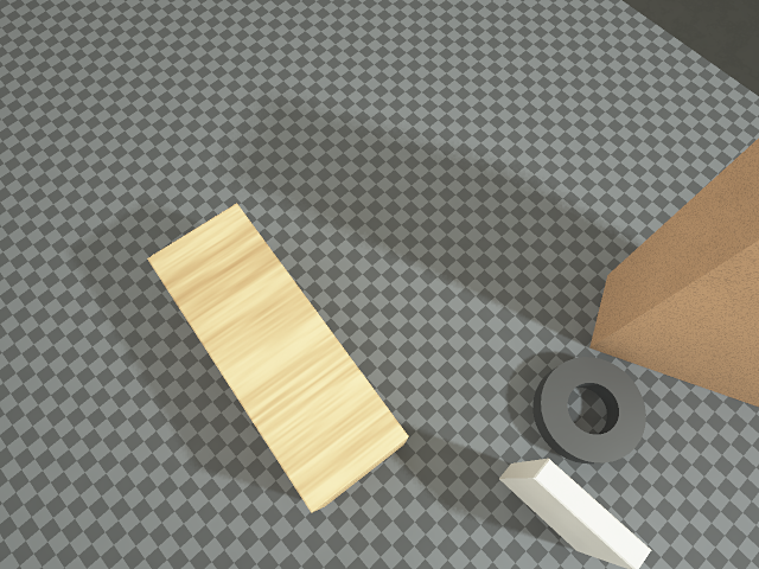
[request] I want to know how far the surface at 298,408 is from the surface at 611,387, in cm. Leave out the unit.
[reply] 19.8
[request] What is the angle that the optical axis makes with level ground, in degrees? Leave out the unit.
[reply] 70
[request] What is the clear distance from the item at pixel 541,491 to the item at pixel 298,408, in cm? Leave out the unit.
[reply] 6.3
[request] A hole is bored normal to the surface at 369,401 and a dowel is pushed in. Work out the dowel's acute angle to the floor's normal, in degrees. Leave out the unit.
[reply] 0
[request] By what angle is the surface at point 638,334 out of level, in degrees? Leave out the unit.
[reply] 90
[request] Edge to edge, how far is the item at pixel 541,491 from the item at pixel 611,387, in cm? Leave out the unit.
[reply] 2.5
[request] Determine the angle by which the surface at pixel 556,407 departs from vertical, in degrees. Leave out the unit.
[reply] 90
